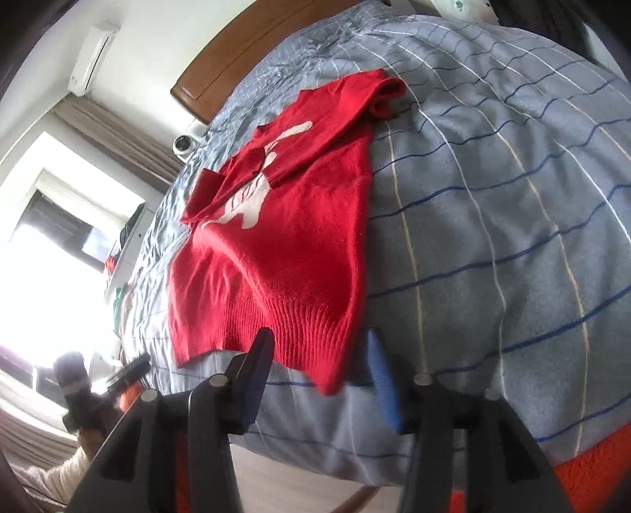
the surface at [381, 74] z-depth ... 23.7 cm
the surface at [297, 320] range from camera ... 14.4 cm
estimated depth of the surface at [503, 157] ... 11.4 cm
